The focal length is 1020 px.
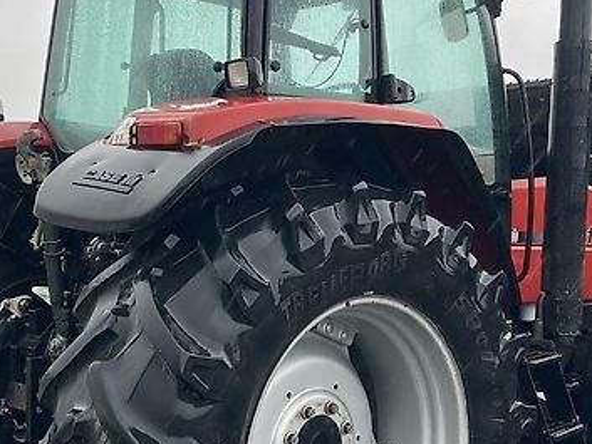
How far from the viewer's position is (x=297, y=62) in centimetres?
298

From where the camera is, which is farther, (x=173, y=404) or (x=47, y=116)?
(x=47, y=116)

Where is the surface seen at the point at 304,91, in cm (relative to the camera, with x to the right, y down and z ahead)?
(2, -38, 299)

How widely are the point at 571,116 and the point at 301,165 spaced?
151cm

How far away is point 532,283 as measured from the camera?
12.9 feet

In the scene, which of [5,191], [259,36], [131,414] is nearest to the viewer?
[131,414]

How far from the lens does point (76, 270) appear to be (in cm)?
304

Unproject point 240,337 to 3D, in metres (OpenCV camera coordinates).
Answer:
(-0.12, 0.26, 2.27)

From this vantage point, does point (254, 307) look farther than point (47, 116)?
No

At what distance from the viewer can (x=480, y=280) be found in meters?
2.86

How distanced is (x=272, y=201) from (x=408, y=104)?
104 centimetres

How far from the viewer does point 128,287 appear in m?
2.32

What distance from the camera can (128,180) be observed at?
7.47 ft

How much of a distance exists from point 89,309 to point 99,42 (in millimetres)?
1402

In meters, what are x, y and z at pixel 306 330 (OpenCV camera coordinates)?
(0.02, 0.27, 2.48)

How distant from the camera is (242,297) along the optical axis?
2291 millimetres

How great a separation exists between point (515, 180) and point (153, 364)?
2128 millimetres

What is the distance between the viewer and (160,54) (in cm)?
324

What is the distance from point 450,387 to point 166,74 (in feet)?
4.23

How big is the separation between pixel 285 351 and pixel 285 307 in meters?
0.11

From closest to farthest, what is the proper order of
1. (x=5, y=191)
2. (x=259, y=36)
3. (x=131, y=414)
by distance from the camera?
(x=131, y=414), (x=259, y=36), (x=5, y=191)

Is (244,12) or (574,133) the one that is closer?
(244,12)

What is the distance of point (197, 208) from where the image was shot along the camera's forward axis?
2443 mm
